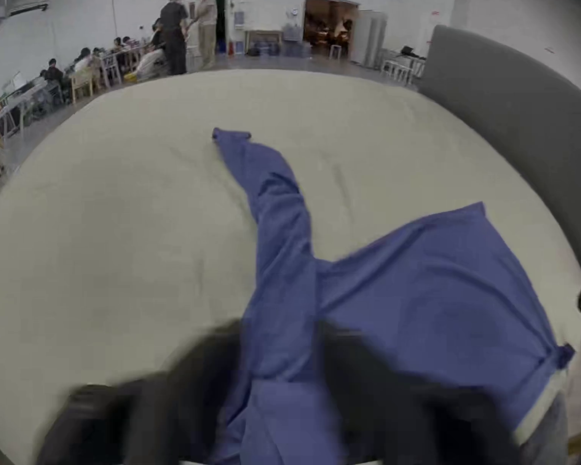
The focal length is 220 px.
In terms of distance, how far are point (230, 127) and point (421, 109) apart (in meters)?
0.821

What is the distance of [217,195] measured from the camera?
286 millimetres

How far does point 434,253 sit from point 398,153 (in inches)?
10.45

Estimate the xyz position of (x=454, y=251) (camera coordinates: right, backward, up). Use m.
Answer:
(0.237, -0.257, -0.029)

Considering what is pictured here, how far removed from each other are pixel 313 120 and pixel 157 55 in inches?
171.85

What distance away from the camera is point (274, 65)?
3626mm

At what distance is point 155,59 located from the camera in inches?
101.95

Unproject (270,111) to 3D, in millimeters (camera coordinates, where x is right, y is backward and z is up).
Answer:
(-47, -497, 310)

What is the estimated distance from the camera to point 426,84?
950 millimetres

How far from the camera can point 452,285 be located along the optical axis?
0.224 meters

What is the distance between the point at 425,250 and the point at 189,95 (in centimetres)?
78.8

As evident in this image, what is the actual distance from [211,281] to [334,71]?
16.764 ft

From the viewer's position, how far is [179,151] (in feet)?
1.165

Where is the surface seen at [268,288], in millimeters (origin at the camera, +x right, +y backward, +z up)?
(-21, -207, -54)

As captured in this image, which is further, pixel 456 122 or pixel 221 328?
pixel 456 122

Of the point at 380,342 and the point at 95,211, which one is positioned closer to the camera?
the point at 380,342

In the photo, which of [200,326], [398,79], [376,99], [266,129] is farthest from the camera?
[398,79]

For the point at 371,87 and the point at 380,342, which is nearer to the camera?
the point at 380,342

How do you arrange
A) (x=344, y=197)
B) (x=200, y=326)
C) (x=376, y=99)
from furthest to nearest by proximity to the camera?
(x=376, y=99) > (x=344, y=197) > (x=200, y=326)

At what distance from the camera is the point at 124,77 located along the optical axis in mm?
2585

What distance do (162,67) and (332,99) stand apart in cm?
436.5

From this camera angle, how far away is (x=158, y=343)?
163 mm

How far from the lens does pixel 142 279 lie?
0.651ft
